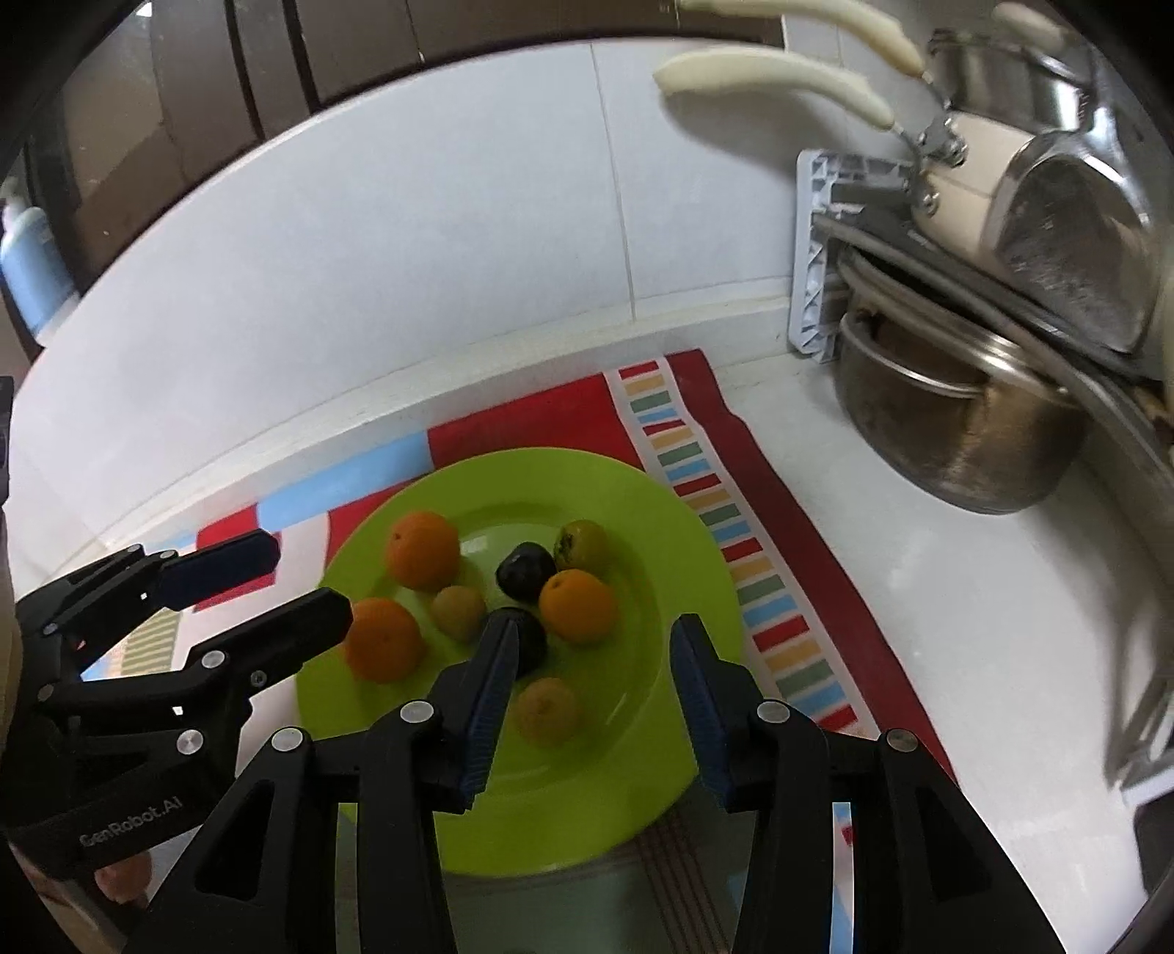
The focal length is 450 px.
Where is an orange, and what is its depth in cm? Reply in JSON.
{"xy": [422, 544], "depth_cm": 20.9}
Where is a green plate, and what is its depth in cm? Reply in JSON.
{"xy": [552, 809], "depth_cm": 14.3}
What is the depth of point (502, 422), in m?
0.29
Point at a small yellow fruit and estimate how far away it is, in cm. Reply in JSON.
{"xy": [548, 717], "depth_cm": 15.9}
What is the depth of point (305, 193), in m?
0.17
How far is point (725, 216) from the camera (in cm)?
25.4
